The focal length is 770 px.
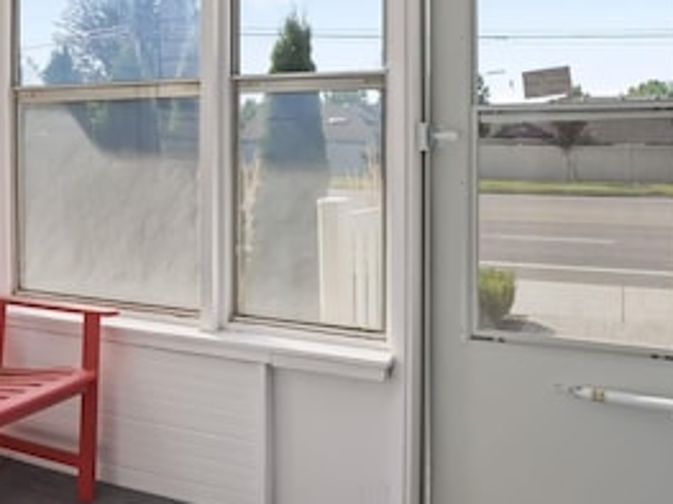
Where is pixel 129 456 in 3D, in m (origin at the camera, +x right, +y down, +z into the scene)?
(-0.80, 0.76, 2.99)

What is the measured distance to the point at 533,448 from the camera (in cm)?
253

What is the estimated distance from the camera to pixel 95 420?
2.85 meters

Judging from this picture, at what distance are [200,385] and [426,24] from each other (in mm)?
1497

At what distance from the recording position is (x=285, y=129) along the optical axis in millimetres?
2770

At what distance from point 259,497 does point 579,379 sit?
1.15m

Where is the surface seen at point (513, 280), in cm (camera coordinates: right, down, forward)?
(55, 8, 252)

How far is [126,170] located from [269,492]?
1326 mm

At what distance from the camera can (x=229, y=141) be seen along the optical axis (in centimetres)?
282

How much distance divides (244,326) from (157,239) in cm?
50

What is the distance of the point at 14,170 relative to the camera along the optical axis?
3230 millimetres

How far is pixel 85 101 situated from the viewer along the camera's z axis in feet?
10.1

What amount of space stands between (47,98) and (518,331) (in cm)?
209

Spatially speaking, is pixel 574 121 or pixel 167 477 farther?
pixel 167 477

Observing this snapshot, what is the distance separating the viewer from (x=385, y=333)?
8.90 ft

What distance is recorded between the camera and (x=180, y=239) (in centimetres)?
297

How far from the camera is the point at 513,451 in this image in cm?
256

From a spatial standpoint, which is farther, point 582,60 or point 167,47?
point 167,47

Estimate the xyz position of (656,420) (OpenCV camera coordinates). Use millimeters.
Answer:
(909, 469, 2388)

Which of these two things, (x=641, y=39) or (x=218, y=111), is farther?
(x=218, y=111)

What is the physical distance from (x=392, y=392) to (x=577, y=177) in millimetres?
902
